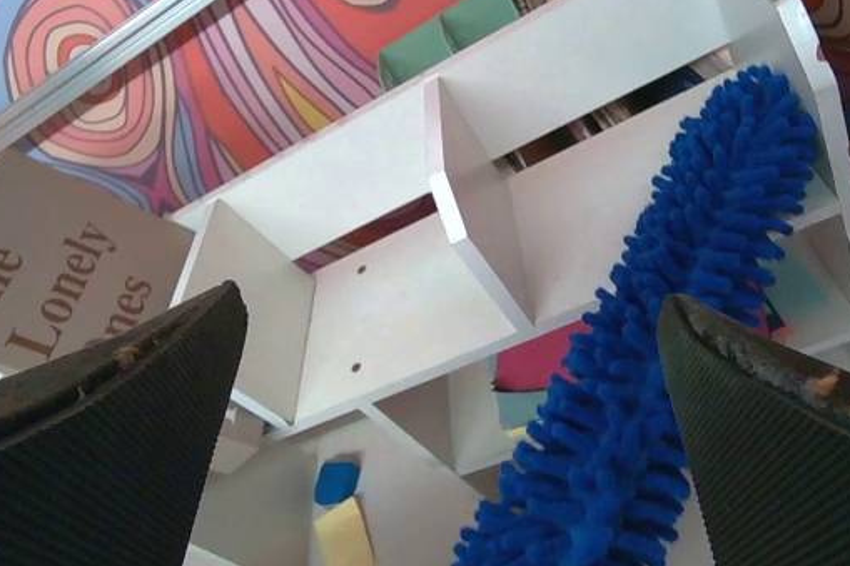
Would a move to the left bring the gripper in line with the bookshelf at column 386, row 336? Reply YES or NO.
YES

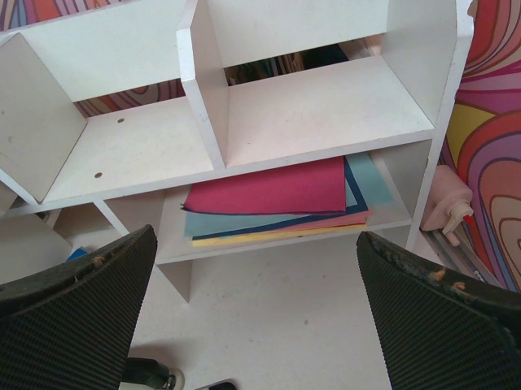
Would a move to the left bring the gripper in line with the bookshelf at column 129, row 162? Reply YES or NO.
YES

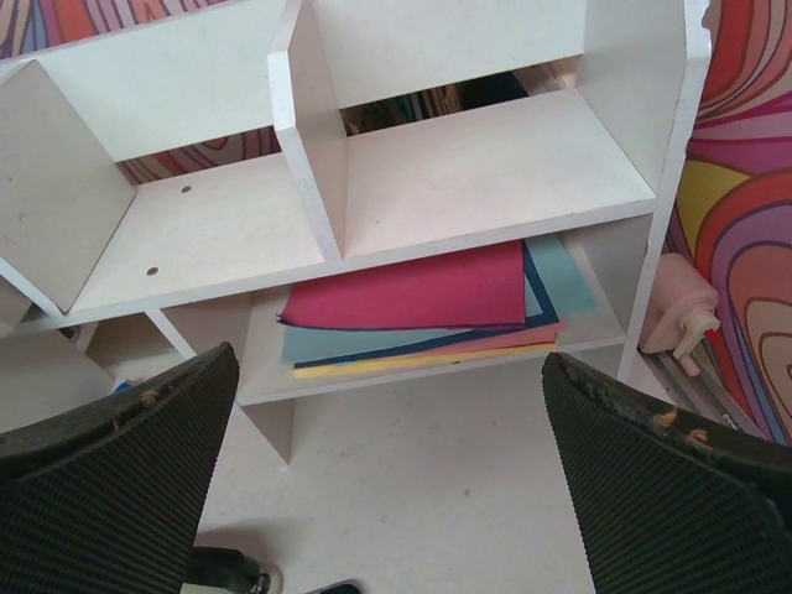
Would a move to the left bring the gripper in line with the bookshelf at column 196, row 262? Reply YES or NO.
YES

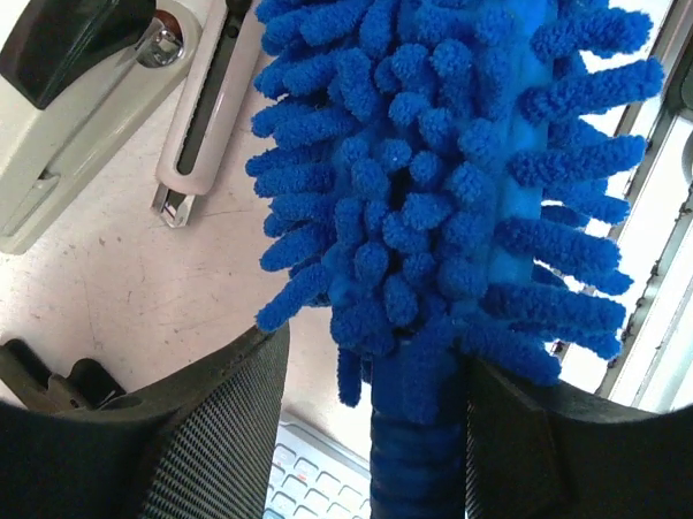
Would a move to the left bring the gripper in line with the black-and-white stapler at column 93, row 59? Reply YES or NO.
YES

